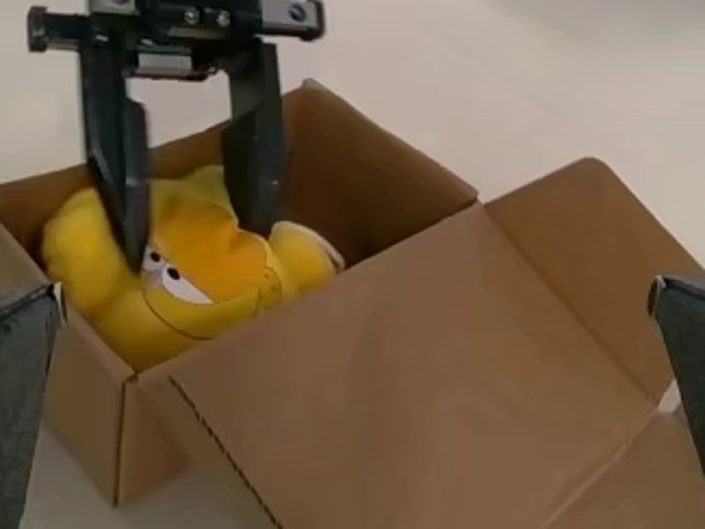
Could you figure out which of the spot at pixel x=68, y=263 and the spot at pixel x=135, y=386 is farther away? Format: JSON
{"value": "spot at pixel x=68, y=263"}
Could you figure out which of the spot at pixel x=31, y=400 and the spot at pixel x=558, y=393 is farther away? Format: JSON
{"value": "spot at pixel x=558, y=393"}
Could you figure out which of the spot at pixel x=608, y=378 and the spot at pixel x=337, y=324 is farther away? Format: JSON
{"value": "spot at pixel x=608, y=378"}
Estimate depth: the spot at pixel x=244, y=168. Measure in inches. No need to be exact. Format: JSON
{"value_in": 11}
